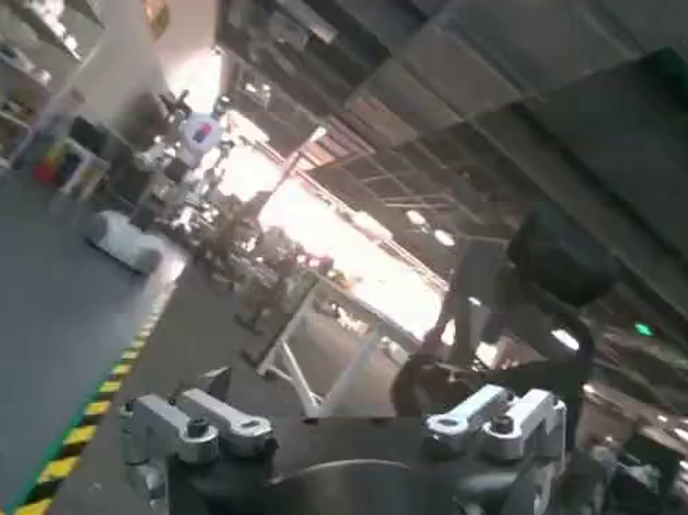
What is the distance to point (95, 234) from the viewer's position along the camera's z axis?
3.544m

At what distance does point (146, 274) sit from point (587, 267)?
3.519 meters

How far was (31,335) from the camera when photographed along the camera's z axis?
1.580m

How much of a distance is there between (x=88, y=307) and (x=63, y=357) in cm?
69.8

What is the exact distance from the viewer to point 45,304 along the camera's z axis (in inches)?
75.21

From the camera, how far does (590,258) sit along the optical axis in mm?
1079

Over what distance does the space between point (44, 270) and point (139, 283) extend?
3.567 feet

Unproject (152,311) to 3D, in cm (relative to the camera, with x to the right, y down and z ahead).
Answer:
(-122.1, 34.2, 286.4)

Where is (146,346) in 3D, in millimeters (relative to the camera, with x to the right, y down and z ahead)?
(-982, 441, 2232)

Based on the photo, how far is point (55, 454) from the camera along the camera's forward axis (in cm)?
110.1

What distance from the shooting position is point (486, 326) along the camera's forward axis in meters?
1.064

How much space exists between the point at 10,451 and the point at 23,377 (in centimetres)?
36.6

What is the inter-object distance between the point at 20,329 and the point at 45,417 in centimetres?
53.2

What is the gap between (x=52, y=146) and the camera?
4483 millimetres

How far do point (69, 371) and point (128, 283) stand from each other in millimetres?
1755

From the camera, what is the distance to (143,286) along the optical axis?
339.6 cm

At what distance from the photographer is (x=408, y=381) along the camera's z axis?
0.946 metres

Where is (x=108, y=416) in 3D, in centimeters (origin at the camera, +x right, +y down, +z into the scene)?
(-74.8, 50.4, 141.1)
